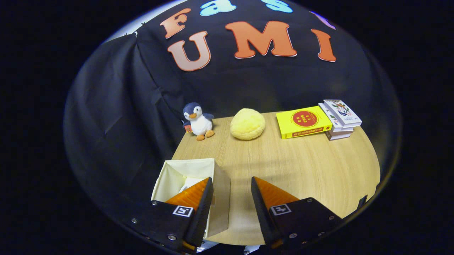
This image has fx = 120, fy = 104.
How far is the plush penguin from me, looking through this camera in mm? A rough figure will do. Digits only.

594

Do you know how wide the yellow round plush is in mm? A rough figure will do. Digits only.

155

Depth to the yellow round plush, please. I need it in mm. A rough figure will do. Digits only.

495

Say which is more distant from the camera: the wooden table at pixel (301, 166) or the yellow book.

yellow book

